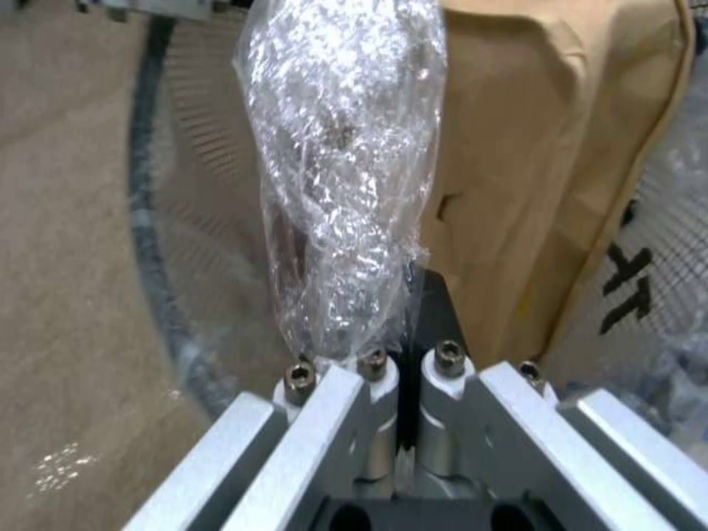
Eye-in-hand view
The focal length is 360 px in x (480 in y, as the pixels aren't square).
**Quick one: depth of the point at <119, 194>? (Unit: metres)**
0.687 metres

